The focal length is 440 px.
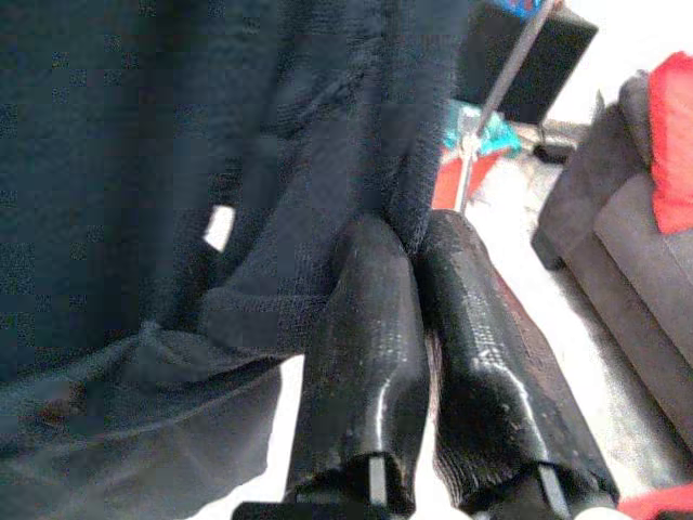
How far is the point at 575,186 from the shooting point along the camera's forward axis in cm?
105.1

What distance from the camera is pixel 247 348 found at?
0.331 ft

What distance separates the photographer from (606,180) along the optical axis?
969 millimetres

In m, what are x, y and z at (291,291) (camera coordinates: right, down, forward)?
(-0.013, 0.008, 0.096)

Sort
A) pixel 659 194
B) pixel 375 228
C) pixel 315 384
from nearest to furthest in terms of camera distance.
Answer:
pixel 315 384, pixel 375 228, pixel 659 194

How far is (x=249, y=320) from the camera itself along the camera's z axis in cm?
9.9

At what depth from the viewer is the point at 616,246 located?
93.3cm

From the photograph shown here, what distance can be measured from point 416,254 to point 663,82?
3.308 ft

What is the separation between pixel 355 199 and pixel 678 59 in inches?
38.74

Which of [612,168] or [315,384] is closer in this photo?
[315,384]

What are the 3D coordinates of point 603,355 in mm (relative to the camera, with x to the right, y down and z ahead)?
(582, 230, 987)

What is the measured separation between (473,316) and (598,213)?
1.083 metres

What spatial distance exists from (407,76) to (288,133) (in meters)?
0.030

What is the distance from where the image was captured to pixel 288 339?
0.097m

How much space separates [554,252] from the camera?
1.114m

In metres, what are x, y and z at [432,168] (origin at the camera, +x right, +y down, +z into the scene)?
(0.016, -0.017, 0.085)

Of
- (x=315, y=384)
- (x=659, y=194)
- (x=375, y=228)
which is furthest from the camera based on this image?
(x=659, y=194)

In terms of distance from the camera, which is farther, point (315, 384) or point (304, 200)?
point (304, 200)

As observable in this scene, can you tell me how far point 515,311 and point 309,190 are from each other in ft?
0.172

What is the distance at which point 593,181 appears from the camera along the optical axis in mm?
1002

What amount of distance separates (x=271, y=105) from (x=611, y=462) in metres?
1.019

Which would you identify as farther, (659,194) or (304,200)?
(659,194)

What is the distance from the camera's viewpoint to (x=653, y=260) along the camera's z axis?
0.865 metres
